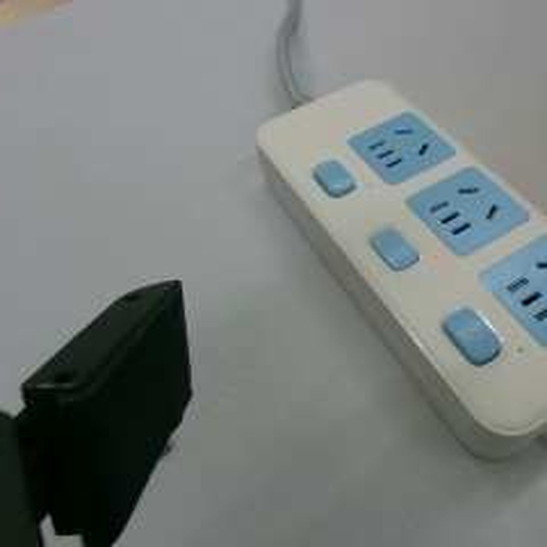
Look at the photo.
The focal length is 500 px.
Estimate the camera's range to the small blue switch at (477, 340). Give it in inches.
6.1 inches.
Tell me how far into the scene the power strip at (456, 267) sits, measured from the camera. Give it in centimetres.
17.3 centimetres.
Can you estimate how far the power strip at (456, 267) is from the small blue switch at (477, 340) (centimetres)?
2.9 centimetres.
